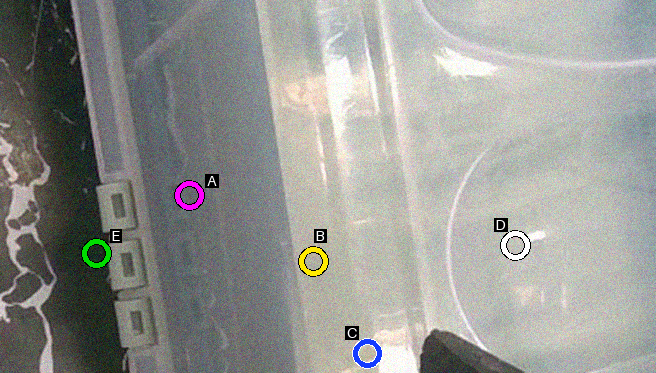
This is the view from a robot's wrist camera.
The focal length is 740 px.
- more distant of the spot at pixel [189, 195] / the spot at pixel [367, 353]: The spot at pixel [189, 195].
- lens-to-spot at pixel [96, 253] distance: 343 mm.
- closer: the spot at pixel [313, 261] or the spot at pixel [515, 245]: The spot at pixel [313, 261].
